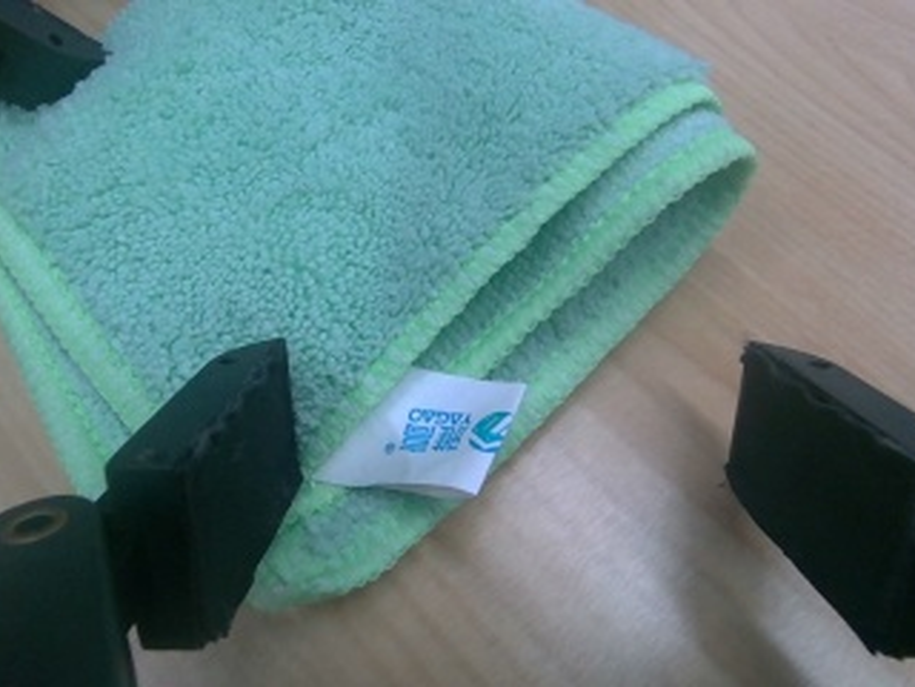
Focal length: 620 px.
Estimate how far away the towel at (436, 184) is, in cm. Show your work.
Physical size ≈ 11.1 cm
Opposite edges: (42, 411), (674, 48)
Apparent size = sqrt((674 - 42)^2 + (411 - 48)^2) = 729 px
Depth = focal length * physical size / apparent size = 620 * 11.1 / 729 = 9.4 cm
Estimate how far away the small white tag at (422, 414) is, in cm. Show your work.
Physical size ≈ 1.6 cm
Opposite edges: (412, 489), (429, 373)
Apparent size = sqrt((429 - 412)^2 + (489 - 373)^2) = 117 px
Depth = focal length * physical size / apparent size = 620 * 1.6 / 117 = 8.5 cm
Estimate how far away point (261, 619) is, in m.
0.09
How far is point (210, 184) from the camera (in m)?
0.10
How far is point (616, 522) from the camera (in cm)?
10.2
